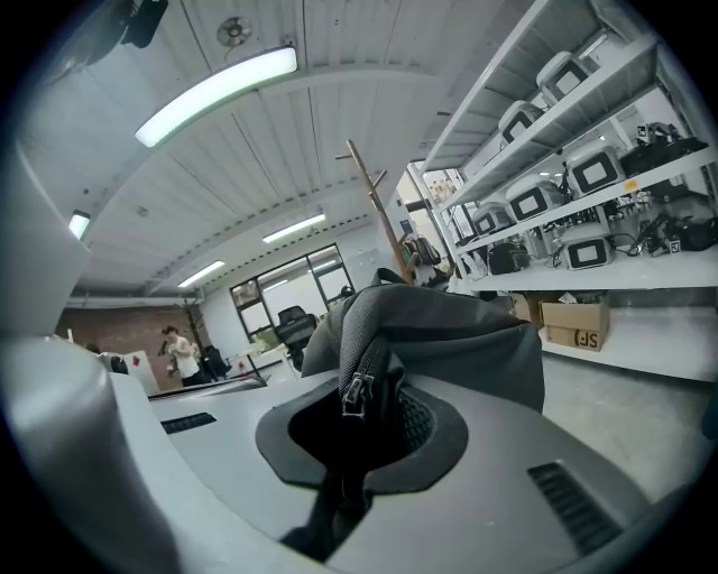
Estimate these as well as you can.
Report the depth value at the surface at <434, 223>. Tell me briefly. 16.8 feet.
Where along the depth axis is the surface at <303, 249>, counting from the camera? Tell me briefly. 14.6 feet or so.
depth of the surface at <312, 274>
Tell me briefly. 15.1 feet or so.
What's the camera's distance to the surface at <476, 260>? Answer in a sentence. The depth is 5.2 feet.
